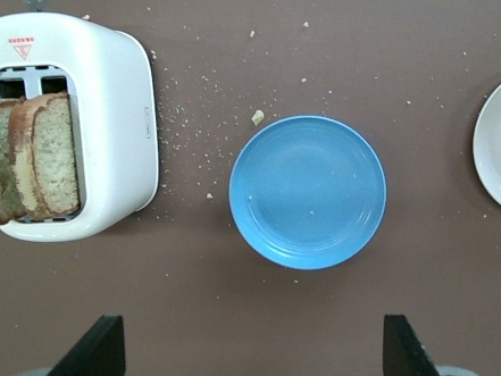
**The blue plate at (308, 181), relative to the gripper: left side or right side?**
Pretty sure it's right.

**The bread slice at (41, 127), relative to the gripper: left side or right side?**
Pretty sure it's left.

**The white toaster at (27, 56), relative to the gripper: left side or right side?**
Pretty sure it's left.

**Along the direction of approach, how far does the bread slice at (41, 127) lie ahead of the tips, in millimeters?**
207 mm forward.

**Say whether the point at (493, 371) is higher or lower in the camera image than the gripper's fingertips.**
The point at (493, 371) is lower in the camera image.

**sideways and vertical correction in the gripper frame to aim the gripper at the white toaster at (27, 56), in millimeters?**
Go 228 mm left and 135 mm up.

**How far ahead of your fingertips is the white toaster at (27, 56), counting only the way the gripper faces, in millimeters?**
255 mm from the fingertips.

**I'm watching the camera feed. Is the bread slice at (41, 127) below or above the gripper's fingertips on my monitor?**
The bread slice at (41, 127) appears above the gripper's fingertips in the image.

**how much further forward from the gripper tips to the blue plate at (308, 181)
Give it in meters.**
The blue plate at (308, 181) is 0.407 m ahead.

